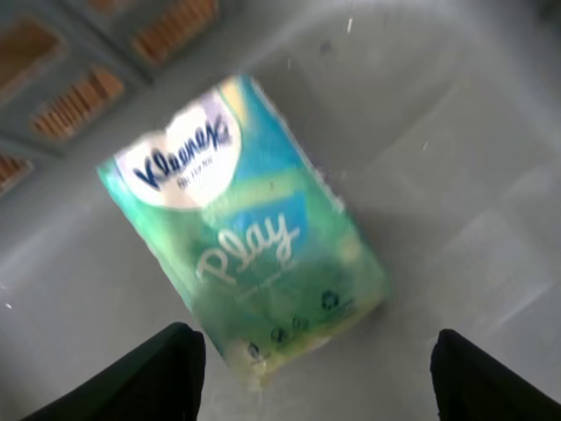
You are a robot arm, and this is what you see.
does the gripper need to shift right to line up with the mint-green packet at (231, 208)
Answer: Nope.
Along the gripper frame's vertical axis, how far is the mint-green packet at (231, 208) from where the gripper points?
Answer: Up: 2.9 centimeters.
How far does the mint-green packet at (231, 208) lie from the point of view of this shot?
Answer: 9.9 centimeters.
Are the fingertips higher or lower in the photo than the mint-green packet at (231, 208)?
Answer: Lower.
